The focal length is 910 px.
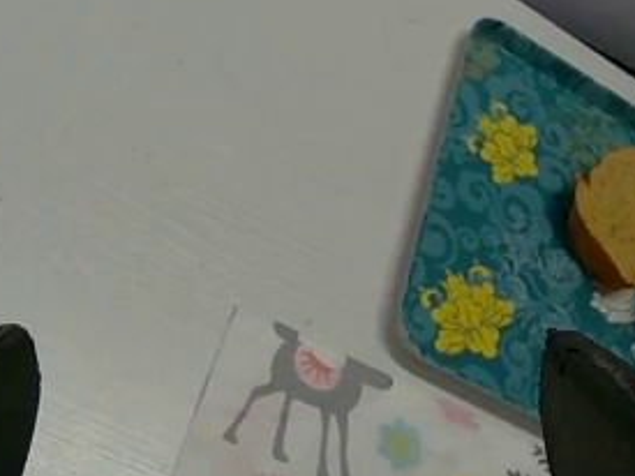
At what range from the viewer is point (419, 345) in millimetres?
489

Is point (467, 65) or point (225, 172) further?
point (467, 65)

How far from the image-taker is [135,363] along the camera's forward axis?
419mm

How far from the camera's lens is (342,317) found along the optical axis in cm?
48.0

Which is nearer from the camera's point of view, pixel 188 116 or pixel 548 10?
pixel 188 116

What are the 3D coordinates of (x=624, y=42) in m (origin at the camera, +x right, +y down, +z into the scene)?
(0.233, -0.148, 0.688)

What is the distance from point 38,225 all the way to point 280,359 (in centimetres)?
13.4

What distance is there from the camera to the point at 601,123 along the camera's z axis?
0.643m

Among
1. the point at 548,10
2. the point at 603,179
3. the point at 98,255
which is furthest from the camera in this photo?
the point at 548,10

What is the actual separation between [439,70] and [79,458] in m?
0.340

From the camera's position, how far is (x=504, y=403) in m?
0.504

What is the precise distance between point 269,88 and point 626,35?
31.3 cm

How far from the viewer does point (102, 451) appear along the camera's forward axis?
396mm

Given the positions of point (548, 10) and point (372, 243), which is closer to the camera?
point (372, 243)

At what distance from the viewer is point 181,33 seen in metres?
0.510

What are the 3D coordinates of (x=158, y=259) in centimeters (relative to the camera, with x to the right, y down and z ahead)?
(-7.8, 1.1, 44.6)

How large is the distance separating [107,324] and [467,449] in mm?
201

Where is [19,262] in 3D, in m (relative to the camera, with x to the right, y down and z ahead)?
(-0.136, 0.011, 0.414)

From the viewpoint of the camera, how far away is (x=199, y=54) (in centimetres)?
50.9

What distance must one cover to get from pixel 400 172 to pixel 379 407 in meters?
0.148

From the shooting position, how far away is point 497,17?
64.3 centimetres

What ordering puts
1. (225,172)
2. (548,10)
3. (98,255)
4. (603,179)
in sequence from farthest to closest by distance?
(548,10) → (603,179) → (225,172) → (98,255)

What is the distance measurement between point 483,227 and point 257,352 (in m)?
0.175
